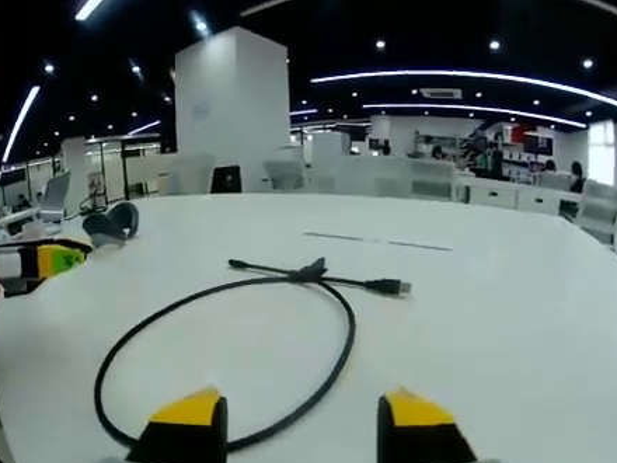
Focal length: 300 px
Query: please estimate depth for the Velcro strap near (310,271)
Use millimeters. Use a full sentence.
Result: The camera is separated from the Velcro strap near (310,271) by 392 mm.
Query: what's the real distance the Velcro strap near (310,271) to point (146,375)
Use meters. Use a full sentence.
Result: distance from the Velcro strap near (310,271) to point (146,375) is roughly 0.249 m
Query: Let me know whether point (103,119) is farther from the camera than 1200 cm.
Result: no
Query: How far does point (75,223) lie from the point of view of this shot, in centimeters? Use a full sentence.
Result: Relative to the camera, point (75,223) sits at a depth of 99.4 cm.
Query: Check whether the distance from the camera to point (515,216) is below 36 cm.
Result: no
